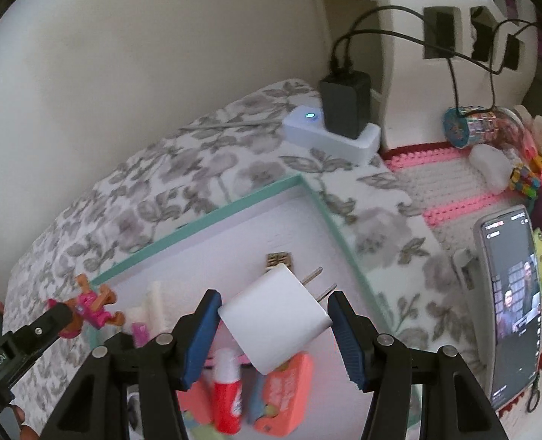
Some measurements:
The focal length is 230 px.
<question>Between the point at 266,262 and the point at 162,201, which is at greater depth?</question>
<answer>the point at 162,201</answer>
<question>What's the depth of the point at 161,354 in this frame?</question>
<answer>~6.2 cm</answer>
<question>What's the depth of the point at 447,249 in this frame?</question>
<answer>~16.9 cm</answer>
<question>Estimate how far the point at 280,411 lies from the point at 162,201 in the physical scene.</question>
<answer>~26.8 cm</answer>
